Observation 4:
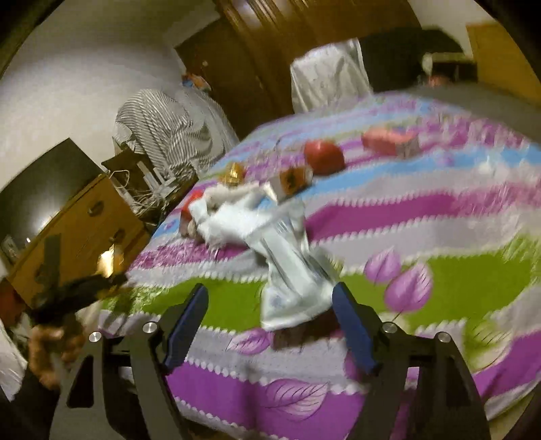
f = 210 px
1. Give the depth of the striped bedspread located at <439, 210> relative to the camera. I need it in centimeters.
17.4 centimeters
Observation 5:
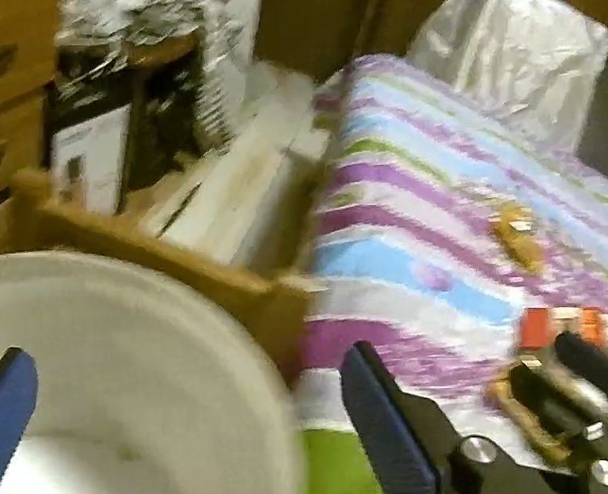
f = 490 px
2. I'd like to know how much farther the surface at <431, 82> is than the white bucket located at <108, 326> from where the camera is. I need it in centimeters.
98.2 centimeters
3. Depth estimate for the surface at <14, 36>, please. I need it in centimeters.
58.7 centimeters
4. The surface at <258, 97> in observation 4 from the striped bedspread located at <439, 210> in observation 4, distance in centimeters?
270.6 centimeters
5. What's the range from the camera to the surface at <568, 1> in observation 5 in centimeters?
183.4 centimeters
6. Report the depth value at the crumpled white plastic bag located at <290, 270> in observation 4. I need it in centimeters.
14.5 centimeters
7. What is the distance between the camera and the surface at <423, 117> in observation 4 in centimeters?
41.6 centimeters
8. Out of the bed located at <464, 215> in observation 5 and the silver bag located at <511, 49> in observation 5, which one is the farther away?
the silver bag
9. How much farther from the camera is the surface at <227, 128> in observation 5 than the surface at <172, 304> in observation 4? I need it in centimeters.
135.7 centimeters
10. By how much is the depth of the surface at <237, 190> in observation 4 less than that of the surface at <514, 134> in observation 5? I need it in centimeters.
85.0 centimeters
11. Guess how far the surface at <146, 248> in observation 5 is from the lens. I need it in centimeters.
34.0 centimeters
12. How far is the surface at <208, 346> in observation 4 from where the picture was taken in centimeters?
16.5 centimeters
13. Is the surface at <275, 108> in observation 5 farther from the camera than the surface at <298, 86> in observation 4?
yep
